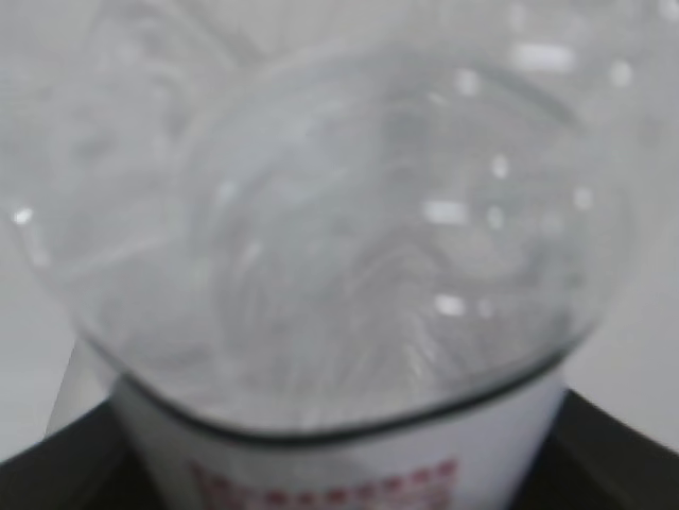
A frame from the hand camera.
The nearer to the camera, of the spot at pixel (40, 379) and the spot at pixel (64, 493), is the spot at pixel (64, 493).
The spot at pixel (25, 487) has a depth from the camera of 62 mm.
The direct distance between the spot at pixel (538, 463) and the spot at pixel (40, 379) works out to 381 mm.
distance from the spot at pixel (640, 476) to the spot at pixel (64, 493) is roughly 69 mm
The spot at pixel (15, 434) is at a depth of 352 mm.
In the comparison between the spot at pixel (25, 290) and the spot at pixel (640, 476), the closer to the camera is the spot at pixel (640, 476).
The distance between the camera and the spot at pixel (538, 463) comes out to 76 mm.
